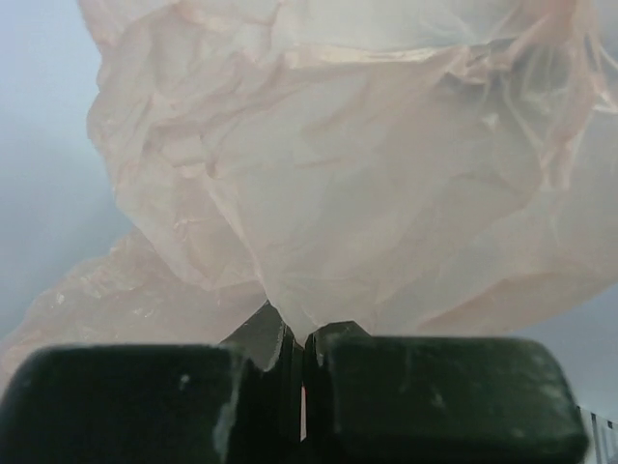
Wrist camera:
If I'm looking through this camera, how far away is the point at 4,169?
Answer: 42.6 cm
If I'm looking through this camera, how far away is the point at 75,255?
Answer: 53.0 cm
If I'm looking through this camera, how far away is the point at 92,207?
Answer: 52.7 cm
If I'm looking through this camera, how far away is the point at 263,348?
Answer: 7.6 cm
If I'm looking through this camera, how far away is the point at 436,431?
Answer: 3.0 cm
